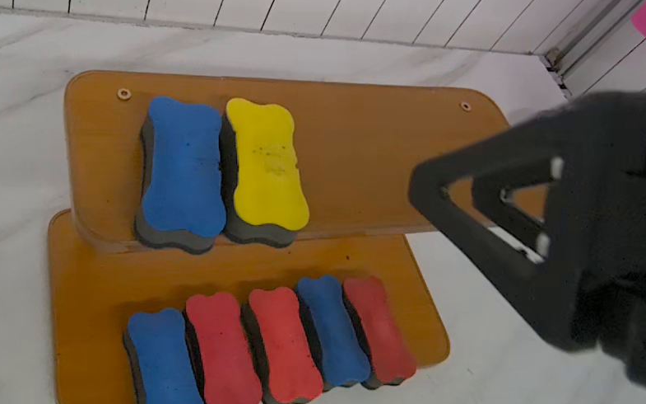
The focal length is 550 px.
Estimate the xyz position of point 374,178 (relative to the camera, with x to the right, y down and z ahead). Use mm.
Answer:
(25, -13, 317)

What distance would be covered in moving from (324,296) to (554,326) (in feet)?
0.839

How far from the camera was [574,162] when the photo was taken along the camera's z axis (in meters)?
0.152

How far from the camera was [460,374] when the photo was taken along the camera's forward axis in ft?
1.538

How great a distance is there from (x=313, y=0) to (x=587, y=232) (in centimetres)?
50.7

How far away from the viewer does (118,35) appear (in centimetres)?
47.4

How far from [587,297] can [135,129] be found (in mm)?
195

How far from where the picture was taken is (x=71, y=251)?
0.349 m

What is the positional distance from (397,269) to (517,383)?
0.395ft

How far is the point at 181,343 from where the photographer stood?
13.20 inches

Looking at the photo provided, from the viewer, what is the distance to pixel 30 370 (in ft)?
1.015

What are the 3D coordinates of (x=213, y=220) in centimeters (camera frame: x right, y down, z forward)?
(-4.7, 0.7, 23.5)

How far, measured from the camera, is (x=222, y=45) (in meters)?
0.533

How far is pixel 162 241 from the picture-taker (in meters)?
0.234

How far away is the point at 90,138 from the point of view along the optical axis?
0.246 metres

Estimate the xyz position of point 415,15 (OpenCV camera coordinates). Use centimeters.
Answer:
(10.3, -20.9, 68.6)

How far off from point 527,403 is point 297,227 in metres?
0.310

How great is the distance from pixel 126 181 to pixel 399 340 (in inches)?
9.49
